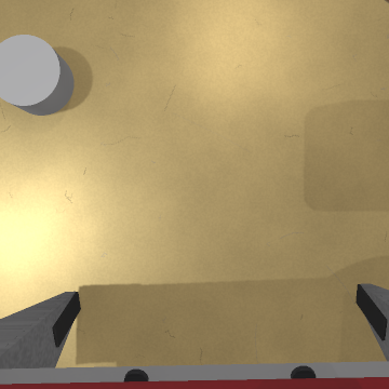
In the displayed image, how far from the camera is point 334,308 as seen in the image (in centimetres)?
12.9

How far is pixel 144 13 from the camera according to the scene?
0.132 metres

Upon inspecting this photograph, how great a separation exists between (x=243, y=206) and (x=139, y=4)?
83 mm

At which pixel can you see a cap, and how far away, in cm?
(30, 75), 11.8 cm

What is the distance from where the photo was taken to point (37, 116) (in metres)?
0.132

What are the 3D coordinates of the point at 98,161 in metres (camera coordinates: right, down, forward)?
(-0.035, -0.012, 0.131)

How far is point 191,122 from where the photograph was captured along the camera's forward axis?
13.1 centimetres

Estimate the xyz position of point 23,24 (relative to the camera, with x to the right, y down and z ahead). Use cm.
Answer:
(-6.3, -6.3, 13.2)

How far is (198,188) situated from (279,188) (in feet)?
0.098

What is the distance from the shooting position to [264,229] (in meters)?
0.130

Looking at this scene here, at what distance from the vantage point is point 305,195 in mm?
130

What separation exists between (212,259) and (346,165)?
60 millimetres

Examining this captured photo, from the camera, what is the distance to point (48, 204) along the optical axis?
131mm

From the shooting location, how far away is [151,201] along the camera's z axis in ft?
0.428
